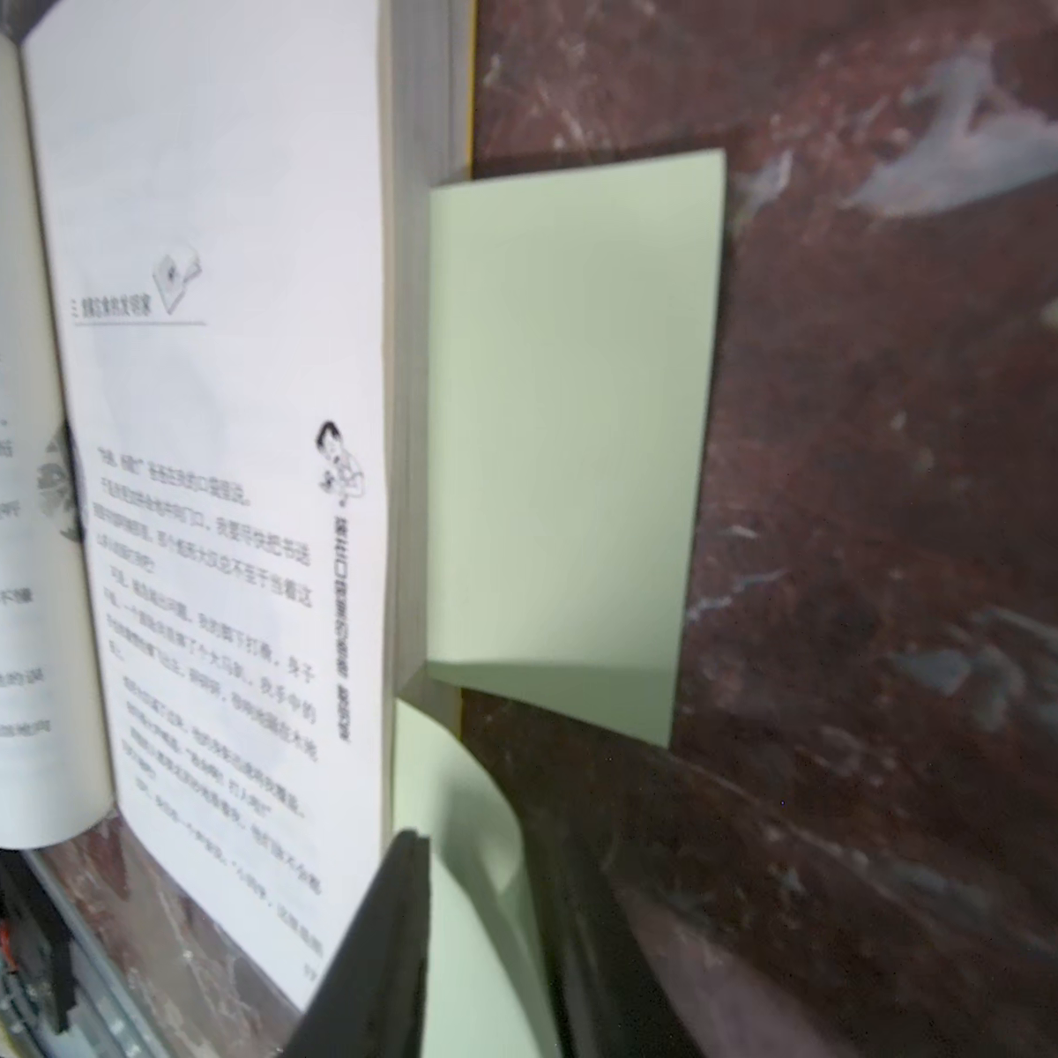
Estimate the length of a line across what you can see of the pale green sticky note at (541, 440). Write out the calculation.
Physical size: about 4.5 cm
Endpoints: (428, 435), (702, 448)
Size in the image = sqrt((702 - 428)^2 + (448 - 435)^2) = 274 px
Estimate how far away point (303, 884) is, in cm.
13.2
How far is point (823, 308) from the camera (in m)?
0.070
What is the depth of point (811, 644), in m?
0.077
